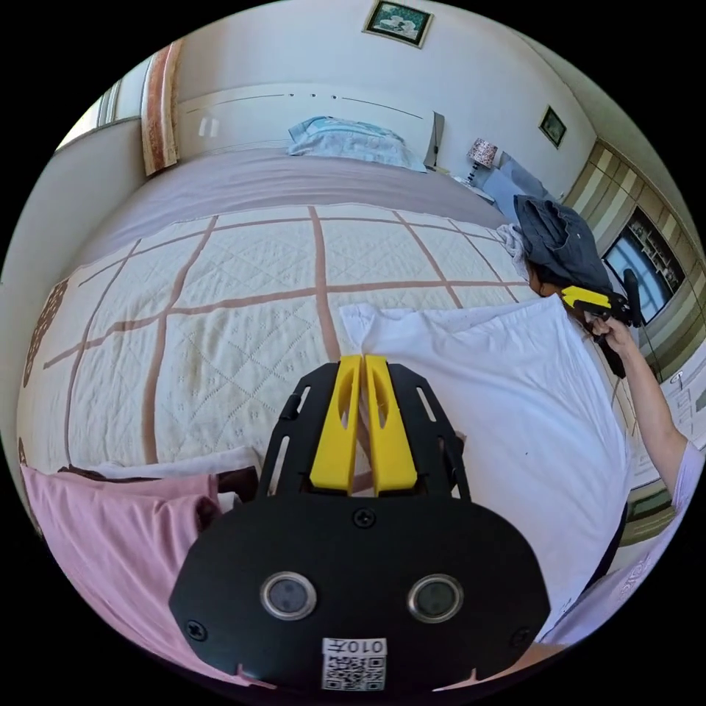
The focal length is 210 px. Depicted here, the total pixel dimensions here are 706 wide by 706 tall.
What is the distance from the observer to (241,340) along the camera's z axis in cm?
18.2

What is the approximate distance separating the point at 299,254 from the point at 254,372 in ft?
0.607

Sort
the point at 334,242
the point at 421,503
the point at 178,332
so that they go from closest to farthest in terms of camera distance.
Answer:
the point at 421,503
the point at 178,332
the point at 334,242

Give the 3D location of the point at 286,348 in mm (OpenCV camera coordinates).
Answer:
(-64, -10, 187)

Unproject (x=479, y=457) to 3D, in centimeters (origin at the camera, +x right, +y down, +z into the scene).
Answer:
(11.9, 9.3, 16.3)

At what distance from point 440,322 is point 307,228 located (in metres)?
0.264

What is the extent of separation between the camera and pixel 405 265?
11.45 inches

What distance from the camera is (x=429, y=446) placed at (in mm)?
70

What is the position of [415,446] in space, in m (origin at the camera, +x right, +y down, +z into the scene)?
(0.023, 0.032, 0.071)

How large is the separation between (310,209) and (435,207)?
42.0 centimetres

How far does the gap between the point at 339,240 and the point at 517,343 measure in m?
0.323

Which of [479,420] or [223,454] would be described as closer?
[223,454]

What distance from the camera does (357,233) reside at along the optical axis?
0.318 metres

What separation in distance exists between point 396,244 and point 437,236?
146 millimetres

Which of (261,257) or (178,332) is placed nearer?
(178,332)

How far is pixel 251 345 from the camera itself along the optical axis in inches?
7.18

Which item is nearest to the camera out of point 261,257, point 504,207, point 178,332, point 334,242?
point 178,332

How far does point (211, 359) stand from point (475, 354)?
285 millimetres

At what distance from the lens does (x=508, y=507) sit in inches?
5.52

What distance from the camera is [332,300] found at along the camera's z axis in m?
0.226

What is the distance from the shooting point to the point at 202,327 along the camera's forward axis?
0.180m

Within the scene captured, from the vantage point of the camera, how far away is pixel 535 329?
0.294 meters

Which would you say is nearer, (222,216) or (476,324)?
(476,324)
